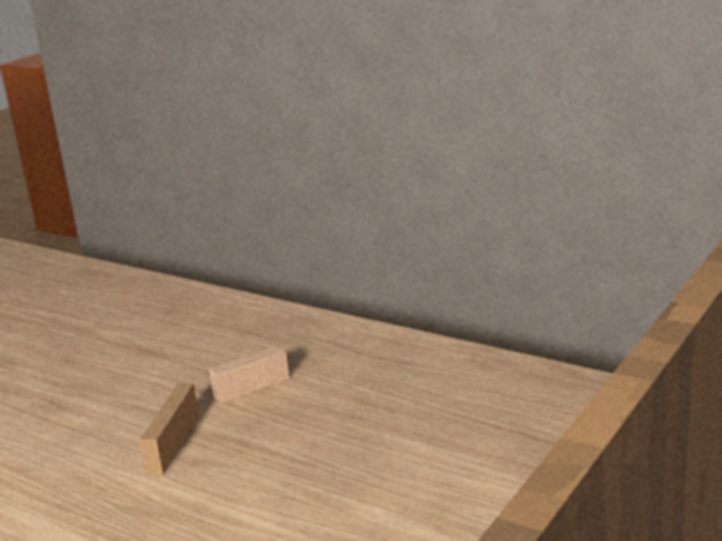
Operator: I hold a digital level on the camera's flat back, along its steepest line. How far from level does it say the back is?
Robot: about 66 deg
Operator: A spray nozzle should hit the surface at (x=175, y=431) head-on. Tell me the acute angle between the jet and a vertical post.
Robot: about 90 deg
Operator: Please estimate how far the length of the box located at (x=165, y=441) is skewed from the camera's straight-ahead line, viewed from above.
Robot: about 13 deg
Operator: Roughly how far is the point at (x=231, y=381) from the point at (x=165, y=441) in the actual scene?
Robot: about 4.9 inches
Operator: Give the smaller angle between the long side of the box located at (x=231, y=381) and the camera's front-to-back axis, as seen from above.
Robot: about 61 deg
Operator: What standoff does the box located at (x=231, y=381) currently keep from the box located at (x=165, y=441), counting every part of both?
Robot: about 1.1 inches
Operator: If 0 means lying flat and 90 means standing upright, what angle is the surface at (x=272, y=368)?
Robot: about 90 deg
